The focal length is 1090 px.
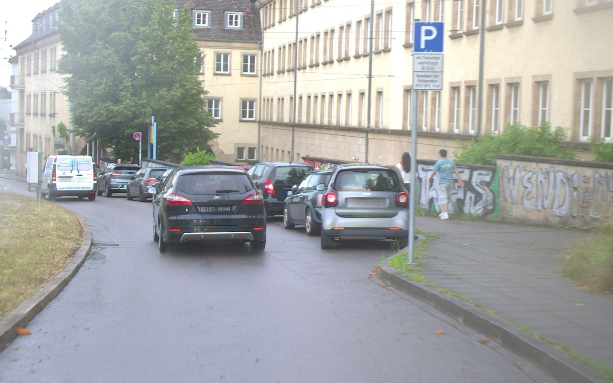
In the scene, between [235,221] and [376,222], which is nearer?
[235,221]

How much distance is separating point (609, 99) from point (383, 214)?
13533 mm

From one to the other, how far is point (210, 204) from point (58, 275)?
159 inches

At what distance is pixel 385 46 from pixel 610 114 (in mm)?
24994

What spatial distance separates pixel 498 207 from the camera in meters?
26.6

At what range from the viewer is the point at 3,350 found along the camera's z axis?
8678 millimetres

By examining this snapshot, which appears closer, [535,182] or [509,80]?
[535,182]

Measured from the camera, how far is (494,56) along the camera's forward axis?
39.3 meters

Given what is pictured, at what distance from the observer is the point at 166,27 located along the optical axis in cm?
6550

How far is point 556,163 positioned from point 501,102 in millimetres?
15120

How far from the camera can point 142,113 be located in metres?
65.0

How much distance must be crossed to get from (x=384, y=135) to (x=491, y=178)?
1103 inches

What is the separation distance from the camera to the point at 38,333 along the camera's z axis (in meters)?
9.67

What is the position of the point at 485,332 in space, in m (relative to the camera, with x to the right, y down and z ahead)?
(1.58, 1.26, 9.53)

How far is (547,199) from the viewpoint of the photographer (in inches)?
965

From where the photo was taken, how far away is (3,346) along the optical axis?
8.64 m

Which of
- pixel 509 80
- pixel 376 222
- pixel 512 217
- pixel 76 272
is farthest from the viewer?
pixel 509 80

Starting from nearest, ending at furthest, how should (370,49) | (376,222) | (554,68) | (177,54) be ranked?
(376,222) → (554,68) → (370,49) → (177,54)

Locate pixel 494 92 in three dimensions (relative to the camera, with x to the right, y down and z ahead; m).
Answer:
(6.84, -3.41, 39.31)

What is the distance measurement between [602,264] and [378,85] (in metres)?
44.6

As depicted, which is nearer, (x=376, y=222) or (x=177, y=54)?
(x=376, y=222)

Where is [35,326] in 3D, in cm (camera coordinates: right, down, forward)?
(-247, 126, 1006)

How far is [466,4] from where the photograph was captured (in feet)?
141
